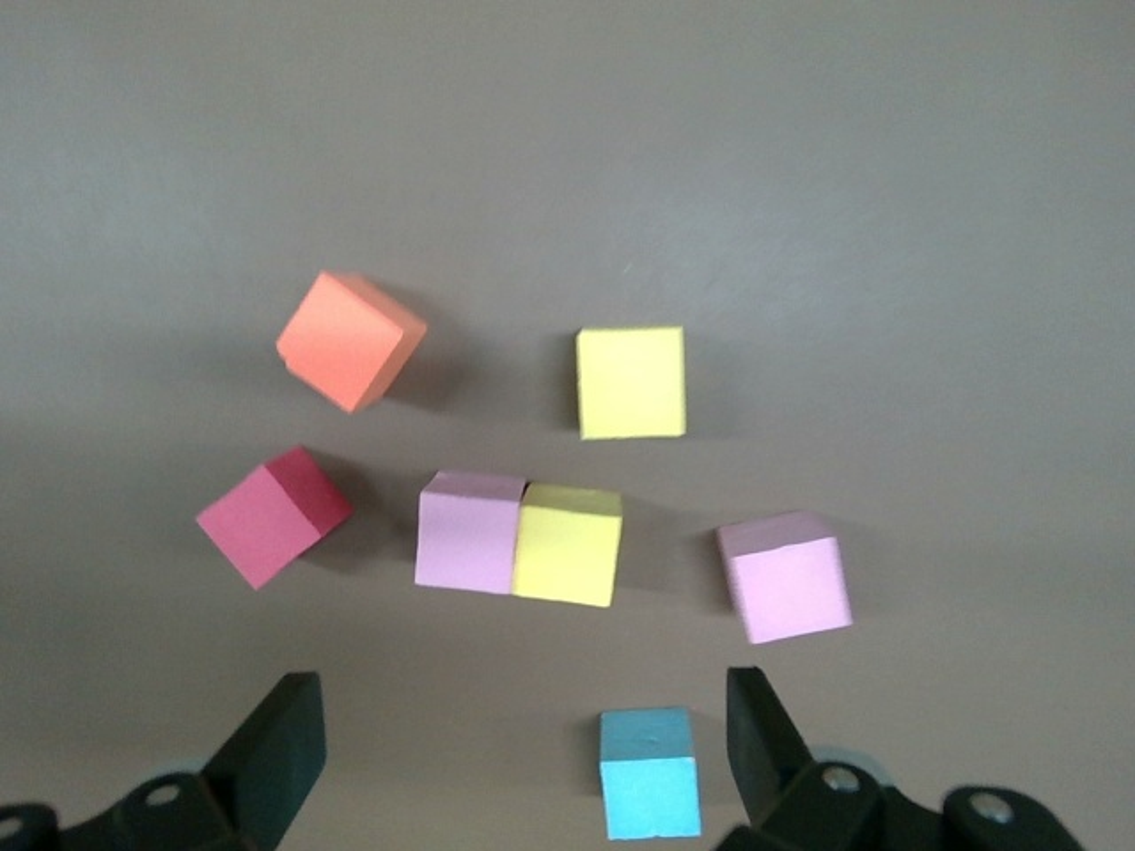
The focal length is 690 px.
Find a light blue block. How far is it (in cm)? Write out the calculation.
Location: (648, 772)
Edges: (600, 776), (697, 772)
Apparent span = √((697 - 600)² + (776 - 772)²) = 97 px
True span ≈ 6.3 cm
Distance from the camera = focal length · true span / apparent span = 690 · 6.3 / 97 = 44.8 cm
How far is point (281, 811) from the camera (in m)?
0.127
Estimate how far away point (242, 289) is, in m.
0.457
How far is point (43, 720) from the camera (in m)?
0.520
